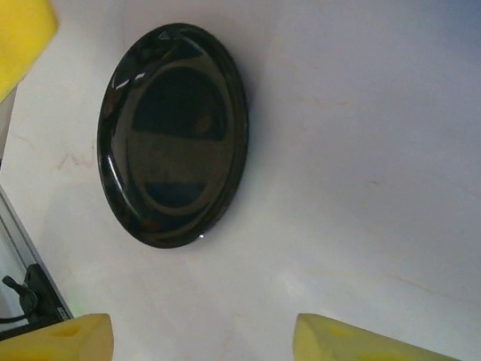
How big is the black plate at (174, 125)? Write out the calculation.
Physical span ≈ 14.4 cm
Edges: (173, 24), (173, 247)
Apparent span = 247 − 24 = 223 px
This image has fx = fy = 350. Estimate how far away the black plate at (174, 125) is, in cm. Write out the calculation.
Distance = focal length × physical span / apparent span = 350 × 14.4 / 223 = 22.6 cm
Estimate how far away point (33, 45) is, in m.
0.10
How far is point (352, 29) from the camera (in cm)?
16.8
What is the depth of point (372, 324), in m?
0.17
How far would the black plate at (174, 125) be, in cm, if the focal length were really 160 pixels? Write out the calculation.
Distance = focal length × physical span / apparent span = 160 × 14.4 / 223 = 10.3 cm
